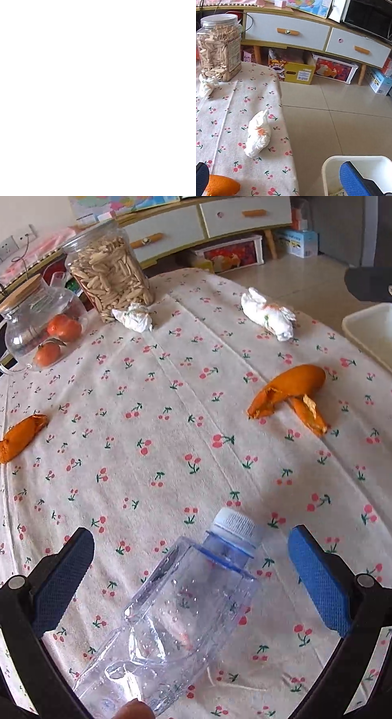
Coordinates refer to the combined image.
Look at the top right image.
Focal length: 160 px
[request] Compare the seed jar near (219, 48) with the crumpled tissue near (258, 135): which one is closer to the camera?
[reply] crumpled tissue
[request] Before I do anything, I need to know how wide the crumpled tissue near (258, 135) is. I need it in centimeters. Digits only.
[reply] 4.0
[request] Which of the white bin near (362, 166) and the large orange peel near (220, 188) is at the greater distance from the camera?
[reply] white bin
